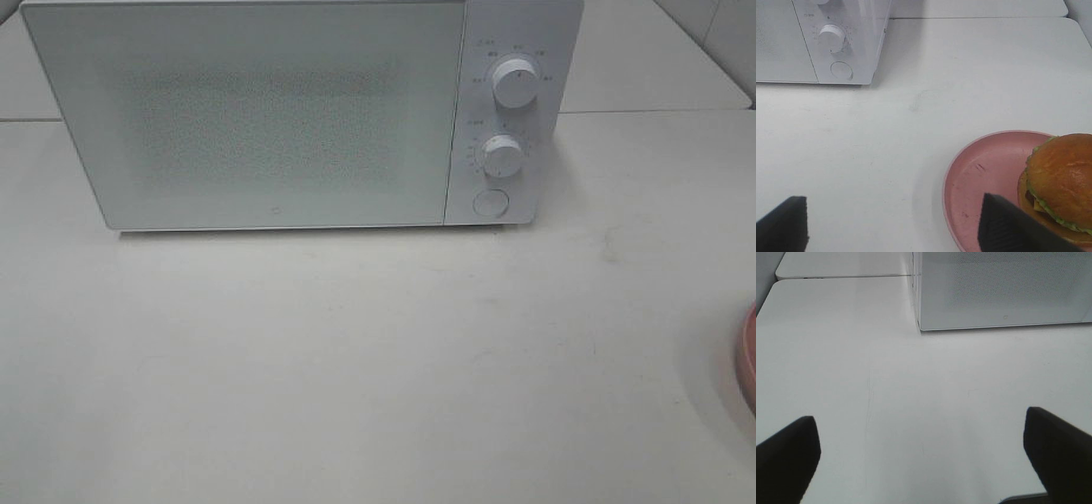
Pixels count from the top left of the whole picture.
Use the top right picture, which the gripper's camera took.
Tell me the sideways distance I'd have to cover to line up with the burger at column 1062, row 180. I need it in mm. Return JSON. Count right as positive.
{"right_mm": 163}

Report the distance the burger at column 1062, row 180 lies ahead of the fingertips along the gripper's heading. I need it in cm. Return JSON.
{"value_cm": 15.8}

